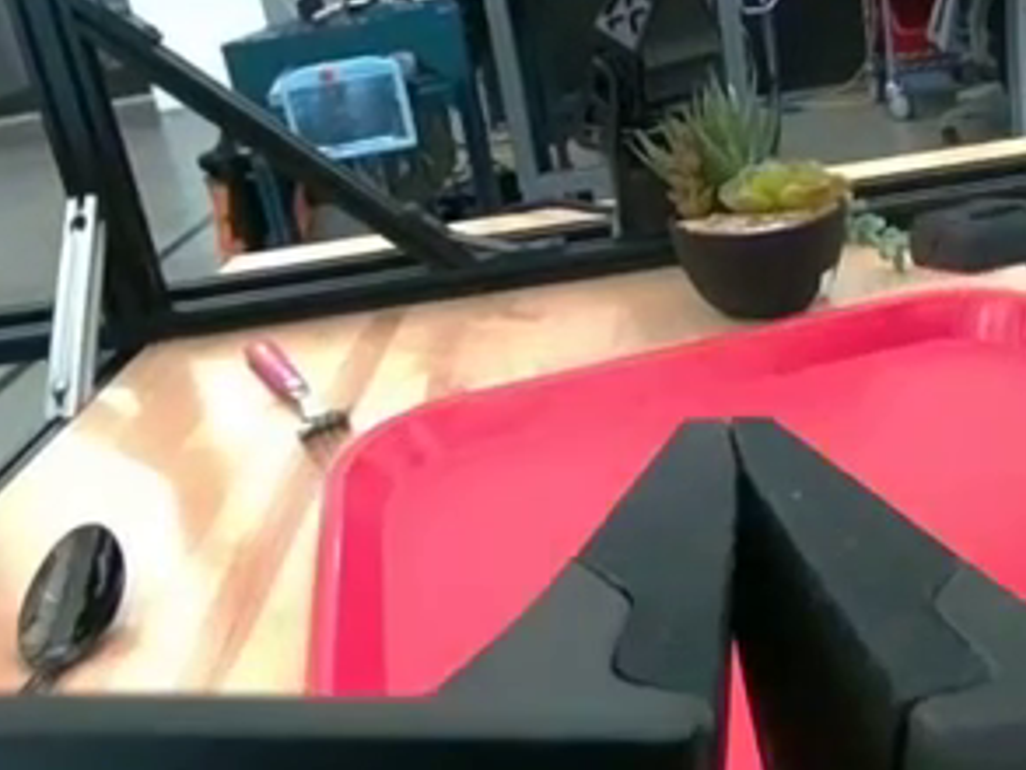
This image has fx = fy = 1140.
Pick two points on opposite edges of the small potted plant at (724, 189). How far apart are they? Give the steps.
Real size ≈ 13.2 cm
Edge pixels: (659, 125), (822, 284)
Size in the image = √((822 - 659)² + (284 - 125)²) = 228 px
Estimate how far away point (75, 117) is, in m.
0.716
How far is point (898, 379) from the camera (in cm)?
53.0
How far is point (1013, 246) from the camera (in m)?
0.415
